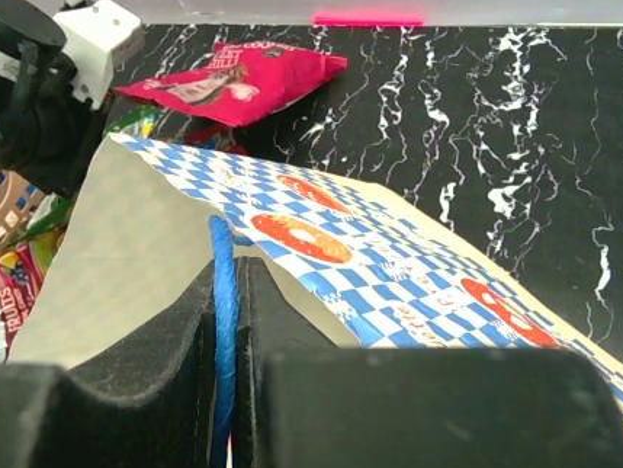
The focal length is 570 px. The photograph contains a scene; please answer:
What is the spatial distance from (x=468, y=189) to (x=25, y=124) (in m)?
0.420

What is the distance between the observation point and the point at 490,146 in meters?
0.625

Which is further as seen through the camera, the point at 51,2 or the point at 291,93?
the point at 51,2

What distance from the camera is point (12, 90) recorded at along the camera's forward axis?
0.326 meters

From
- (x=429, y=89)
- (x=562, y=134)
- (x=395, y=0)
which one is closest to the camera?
(x=562, y=134)

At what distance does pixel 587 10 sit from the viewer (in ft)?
2.375

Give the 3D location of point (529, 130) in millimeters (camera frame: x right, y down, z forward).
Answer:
(233, -112, 629)

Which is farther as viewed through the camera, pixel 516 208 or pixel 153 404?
pixel 516 208

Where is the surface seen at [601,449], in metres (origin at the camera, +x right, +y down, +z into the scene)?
(0.016, 0.012, 0.033)

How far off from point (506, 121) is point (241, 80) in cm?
29.4

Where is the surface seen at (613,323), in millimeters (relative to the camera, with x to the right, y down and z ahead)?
(245, 72, 488)

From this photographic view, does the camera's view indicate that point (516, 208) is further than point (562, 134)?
No

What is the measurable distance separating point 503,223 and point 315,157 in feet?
0.704

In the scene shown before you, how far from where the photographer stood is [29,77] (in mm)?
324

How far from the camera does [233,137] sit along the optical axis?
2.233ft

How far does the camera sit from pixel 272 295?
0.373 ft

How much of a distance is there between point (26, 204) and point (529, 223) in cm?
51.9

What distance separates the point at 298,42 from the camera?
79.8 centimetres

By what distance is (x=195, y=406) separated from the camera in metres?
0.087

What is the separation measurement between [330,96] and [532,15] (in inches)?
11.25

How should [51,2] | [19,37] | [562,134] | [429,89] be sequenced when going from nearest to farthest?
[19,37], [562,134], [429,89], [51,2]

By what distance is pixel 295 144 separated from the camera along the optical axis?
674 millimetres

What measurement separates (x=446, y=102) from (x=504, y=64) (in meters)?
0.094
